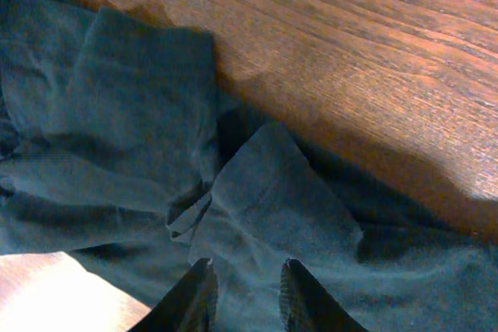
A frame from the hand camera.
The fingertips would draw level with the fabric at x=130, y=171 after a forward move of 6.9 centimetres.
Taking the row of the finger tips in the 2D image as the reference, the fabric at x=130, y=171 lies above it.
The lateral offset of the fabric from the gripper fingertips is 6.2 centimetres left.
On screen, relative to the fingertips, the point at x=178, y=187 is higher.
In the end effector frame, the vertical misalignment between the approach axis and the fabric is 0.3 centimetres up.
